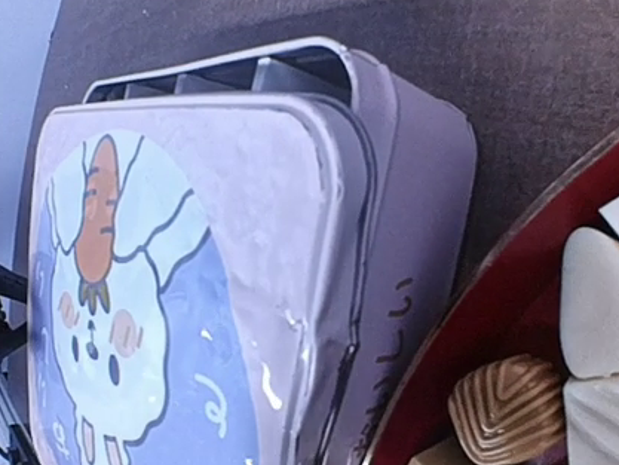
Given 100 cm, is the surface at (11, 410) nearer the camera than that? yes
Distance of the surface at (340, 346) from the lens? The camera is 9.7 cm from the surface at (340, 346).
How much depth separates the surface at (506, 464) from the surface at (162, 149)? Around 2.1 cm, I think.
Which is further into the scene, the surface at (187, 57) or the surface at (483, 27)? Looks like the surface at (187, 57).
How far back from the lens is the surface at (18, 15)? Its depth is about 53.0 cm.
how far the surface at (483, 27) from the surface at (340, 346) Roughly 11.2 cm.
